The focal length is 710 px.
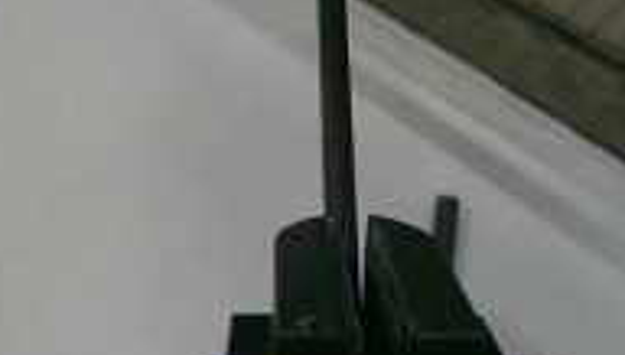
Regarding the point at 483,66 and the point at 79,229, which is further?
the point at 483,66

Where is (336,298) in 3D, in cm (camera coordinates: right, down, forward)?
(0.3, 1.4, 8.0)

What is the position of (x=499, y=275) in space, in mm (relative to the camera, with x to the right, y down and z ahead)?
(50, 26, 191)

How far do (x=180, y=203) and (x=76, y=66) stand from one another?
2.70 inches

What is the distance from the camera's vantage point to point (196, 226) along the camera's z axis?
20.2 centimetres

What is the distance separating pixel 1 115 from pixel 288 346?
18.8 centimetres

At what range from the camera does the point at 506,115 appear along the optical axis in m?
0.219

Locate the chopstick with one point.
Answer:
(333,60)

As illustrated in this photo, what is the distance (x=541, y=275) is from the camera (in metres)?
0.190

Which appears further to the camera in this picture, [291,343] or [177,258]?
[177,258]

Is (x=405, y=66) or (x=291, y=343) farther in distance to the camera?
(x=405, y=66)

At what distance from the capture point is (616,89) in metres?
0.191

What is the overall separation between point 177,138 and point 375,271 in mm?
140

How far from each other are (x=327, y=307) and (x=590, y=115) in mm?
151

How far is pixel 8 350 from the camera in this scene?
0.601 ft

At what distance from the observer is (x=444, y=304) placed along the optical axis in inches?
3.08

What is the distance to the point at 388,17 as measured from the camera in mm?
242

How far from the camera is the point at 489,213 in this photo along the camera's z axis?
0.201m
